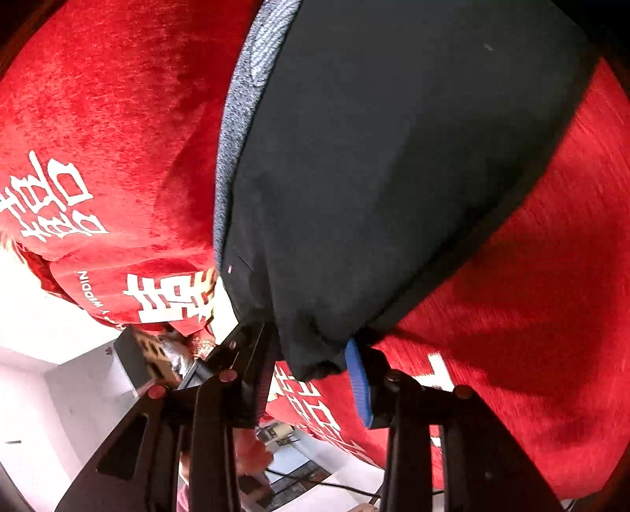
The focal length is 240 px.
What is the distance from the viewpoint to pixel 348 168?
96 mm

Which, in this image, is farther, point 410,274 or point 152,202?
point 152,202

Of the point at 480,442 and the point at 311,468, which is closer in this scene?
the point at 480,442

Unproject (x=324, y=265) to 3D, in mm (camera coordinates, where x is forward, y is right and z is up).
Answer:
(126, 8, 1)

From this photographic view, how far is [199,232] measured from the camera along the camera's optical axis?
44.0 cm

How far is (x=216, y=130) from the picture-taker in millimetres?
258

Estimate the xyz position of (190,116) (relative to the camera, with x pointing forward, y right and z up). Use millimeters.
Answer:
(211, -134, 171)

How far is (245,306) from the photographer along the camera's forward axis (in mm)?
290

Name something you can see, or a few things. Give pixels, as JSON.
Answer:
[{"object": "red blanket", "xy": [117, 118]}]

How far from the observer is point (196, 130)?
23.4cm

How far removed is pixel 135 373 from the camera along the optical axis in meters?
0.151

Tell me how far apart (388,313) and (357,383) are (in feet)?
0.112

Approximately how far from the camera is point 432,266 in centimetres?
8.0

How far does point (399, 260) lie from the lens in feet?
0.284

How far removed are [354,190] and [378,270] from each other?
0.034 m

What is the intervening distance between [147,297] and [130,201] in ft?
1.498

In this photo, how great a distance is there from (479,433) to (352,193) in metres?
0.102

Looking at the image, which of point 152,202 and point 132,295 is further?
point 132,295
